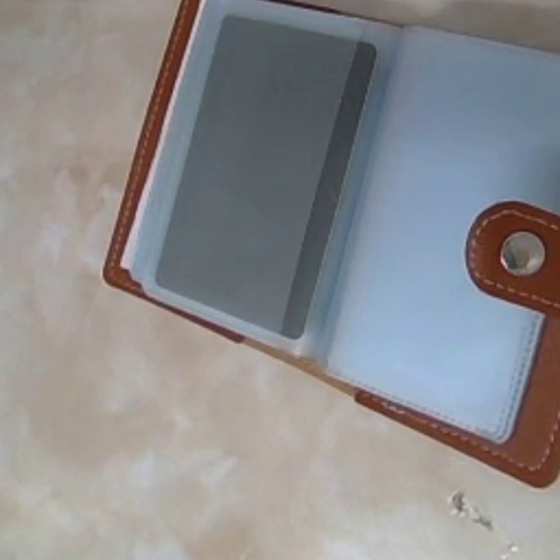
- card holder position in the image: (388, 226)
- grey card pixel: (261, 171)
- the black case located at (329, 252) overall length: black case not found
